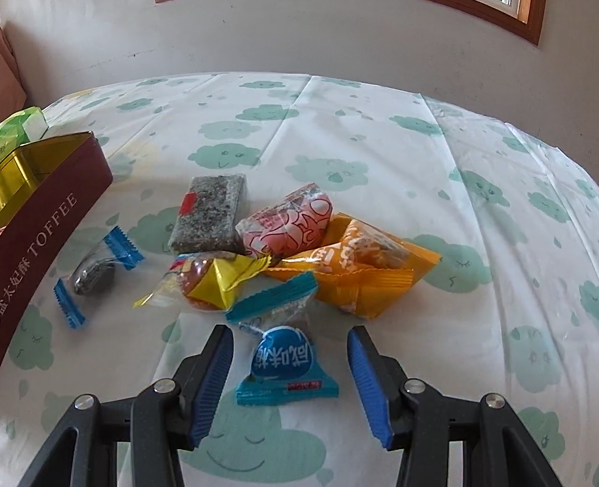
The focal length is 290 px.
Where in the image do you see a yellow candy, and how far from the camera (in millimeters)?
[216, 278], 121 millimeters

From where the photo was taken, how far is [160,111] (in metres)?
0.32

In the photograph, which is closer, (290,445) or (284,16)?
(290,445)

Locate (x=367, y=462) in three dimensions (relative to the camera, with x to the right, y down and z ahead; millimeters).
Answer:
(30, 93, 93)

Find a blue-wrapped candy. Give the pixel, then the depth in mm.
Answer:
(283, 364), 102 mm

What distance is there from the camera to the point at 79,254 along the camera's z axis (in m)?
0.16

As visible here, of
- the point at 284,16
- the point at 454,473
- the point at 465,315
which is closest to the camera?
the point at 454,473

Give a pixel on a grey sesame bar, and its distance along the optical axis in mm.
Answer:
(209, 213), 149 mm

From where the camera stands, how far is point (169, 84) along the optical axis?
0.41m

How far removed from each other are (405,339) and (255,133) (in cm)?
22.6

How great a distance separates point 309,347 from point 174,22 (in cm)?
136.2

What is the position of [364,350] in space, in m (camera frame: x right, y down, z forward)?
(0.024, 0.038, 0.095)

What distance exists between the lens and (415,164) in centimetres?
23.9

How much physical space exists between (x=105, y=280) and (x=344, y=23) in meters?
1.08

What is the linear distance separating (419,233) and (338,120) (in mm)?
172

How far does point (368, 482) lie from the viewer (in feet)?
0.28

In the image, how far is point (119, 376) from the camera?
111mm

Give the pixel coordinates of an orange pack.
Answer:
(363,269)

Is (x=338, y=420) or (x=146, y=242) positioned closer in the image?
(x=338, y=420)

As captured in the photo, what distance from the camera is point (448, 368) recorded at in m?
0.12

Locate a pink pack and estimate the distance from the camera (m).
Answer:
(290, 227), 0.138 m

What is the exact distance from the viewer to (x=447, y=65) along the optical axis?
791mm
